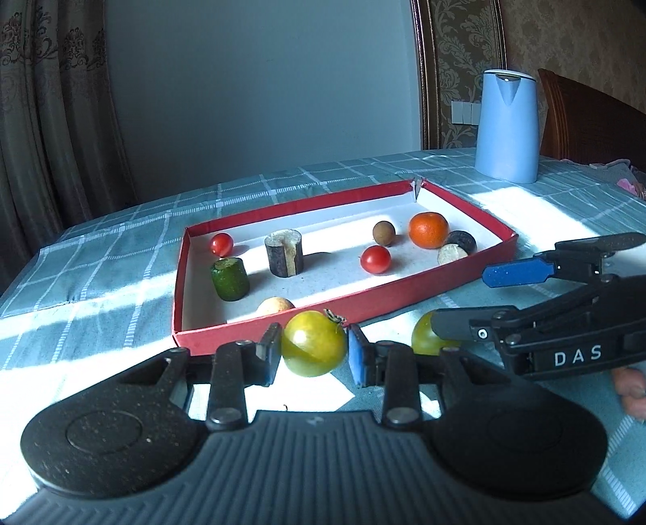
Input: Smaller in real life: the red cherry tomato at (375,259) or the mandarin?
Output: the red cherry tomato
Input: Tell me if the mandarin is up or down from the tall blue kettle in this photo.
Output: down
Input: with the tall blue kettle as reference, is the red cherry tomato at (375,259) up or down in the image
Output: down
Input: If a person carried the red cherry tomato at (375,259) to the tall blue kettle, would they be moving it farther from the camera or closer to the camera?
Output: farther
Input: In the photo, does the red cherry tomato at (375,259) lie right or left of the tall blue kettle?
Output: left
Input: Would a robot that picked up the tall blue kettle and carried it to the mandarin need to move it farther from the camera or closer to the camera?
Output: closer
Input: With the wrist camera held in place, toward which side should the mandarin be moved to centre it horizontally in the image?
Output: left
